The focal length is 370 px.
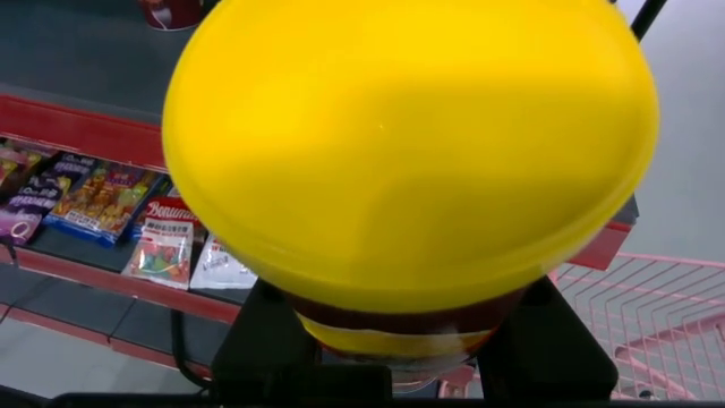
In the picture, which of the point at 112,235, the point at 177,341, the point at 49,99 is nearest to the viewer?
the point at 49,99

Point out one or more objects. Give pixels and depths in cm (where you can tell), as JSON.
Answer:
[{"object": "yellow-lidded chip can", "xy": [409, 147]}, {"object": "pink wire cart", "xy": [664, 323]}, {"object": "shelf", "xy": [78, 119], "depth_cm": 30.6}]

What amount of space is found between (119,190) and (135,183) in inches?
1.26

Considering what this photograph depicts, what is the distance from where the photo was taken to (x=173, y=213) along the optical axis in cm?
69.8

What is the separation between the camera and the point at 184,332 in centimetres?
101.0

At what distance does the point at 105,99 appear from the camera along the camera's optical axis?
1.032 ft

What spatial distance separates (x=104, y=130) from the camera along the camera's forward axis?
305 millimetres

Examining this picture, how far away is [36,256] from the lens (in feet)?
2.30

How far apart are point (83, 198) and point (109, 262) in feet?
0.50

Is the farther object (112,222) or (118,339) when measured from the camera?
(118,339)

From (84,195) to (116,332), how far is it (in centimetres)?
48.0

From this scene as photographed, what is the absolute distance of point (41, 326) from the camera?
106.4 centimetres

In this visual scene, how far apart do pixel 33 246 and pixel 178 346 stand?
0.43 meters

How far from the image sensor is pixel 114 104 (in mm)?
308

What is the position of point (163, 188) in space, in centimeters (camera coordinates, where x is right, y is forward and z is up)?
(-39.8, 75.7, 3.0)

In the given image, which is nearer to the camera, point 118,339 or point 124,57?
point 124,57

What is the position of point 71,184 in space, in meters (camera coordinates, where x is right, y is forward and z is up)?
(-0.593, 0.768, 0.039)

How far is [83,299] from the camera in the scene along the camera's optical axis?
1064 millimetres
